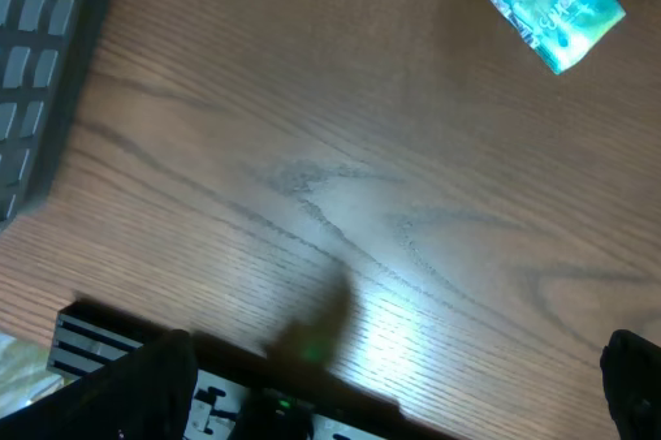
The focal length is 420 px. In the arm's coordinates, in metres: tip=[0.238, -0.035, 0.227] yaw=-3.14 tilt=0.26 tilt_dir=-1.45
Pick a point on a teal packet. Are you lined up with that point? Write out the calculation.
Teal packet: pixel (561, 8)
Going straight down, the gripper lands at: (402, 190)
Offset right in the picture ~ 0.100 m
Offset up in the picture ~ 0.125 m
Picture right, in the arm's axes = (cos(yaw), sin(yaw)) = (cos(-3.14), sin(-3.14)) = (-1.000, -0.002)
Picture up, in the arm's axes = (-sin(yaw), cos(yaw)) = (0.002, -1.000)
Move = offset right * picture right + offset up * picture up = 0.100 * (-1.000, -0.002) + 0.125 * (0.002, -1.000) = (-0.100, -0.125) m
New position = tip + move = (0.238, -0.035) + (-0.100, -0.125) = (0.138, -0.160) m
Length of the move = sqrt((-0.100)**2 + (-0.125)**2) = 0.160 m
Lined up (within 0.02 m)? 0.160 >= 0.02, so no
